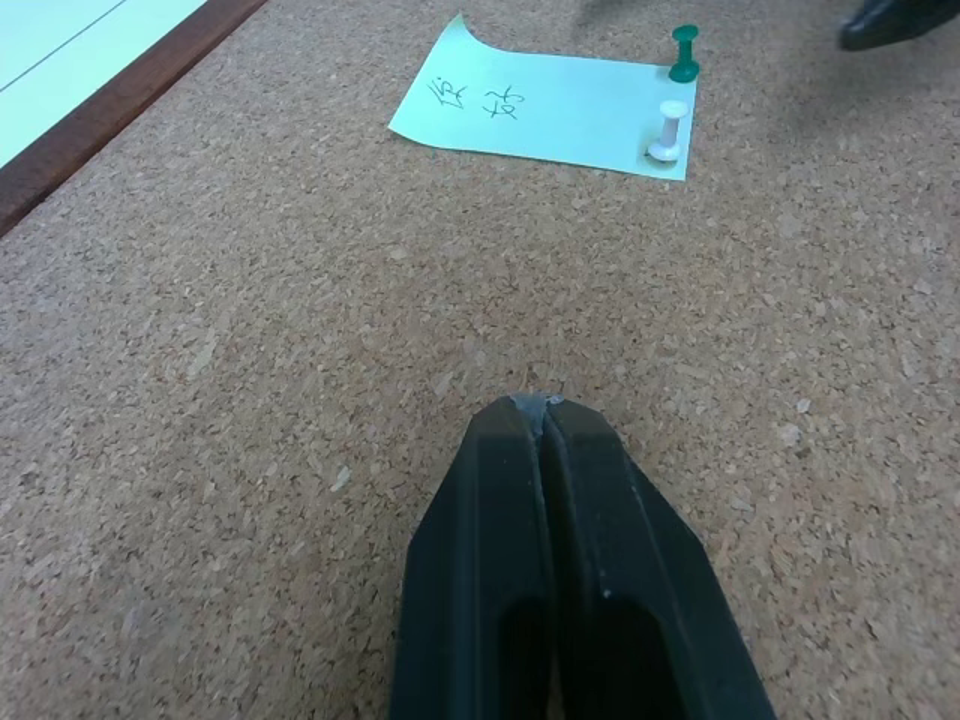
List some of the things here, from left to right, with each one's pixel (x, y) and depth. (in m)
- light green paper note: [468, 95]; 0.166 m
- white push pin: [666, 149]; 0.143 m
- green push pin: [686, 69]; 0.162 m

